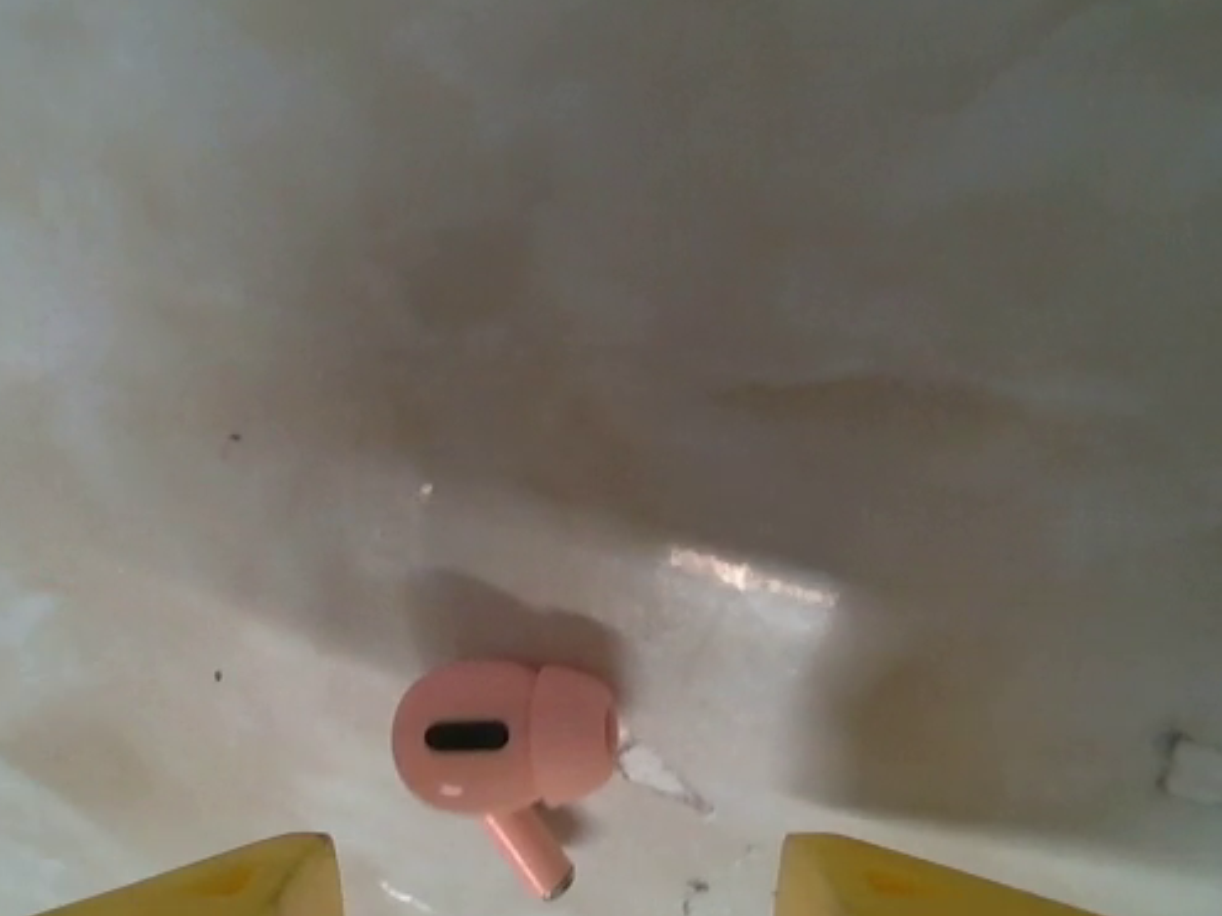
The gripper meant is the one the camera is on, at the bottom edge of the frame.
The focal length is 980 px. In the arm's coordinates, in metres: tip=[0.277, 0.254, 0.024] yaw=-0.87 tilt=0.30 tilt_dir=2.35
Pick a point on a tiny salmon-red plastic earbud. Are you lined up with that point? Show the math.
Tiny salmon-red plastic earbud: at (499, 739)
Where the gripper would land: (599, 774)
Offset right in the image ~ -0.007 m
Offset up in the image ~ 0.011 m
Image right, in the arm's axes = (cos(yaw), sin(yaw)) = (cos(-0.87), sin(-0.87)) = (0.645, -0.764)
Image up, in the arm's axes = (-sin(yaw), cos(yaw)) = (0.764, 0.645)
Move = offset right * image right + offset up * image up = -0.007 * (0.645, -0.764) + 0.011 * (0.764, 0.645) = (0.004, 0.012) m
Target = tip + move = (0.277, 0.254) + (0.004, 0.012) = (0.281, 0.266) m
Length of the move = sqrt(0.004**2 + 0.012**2) = 0.013 m
Lined up (within 0.02 m)? 0.013 < 0.02, so yes
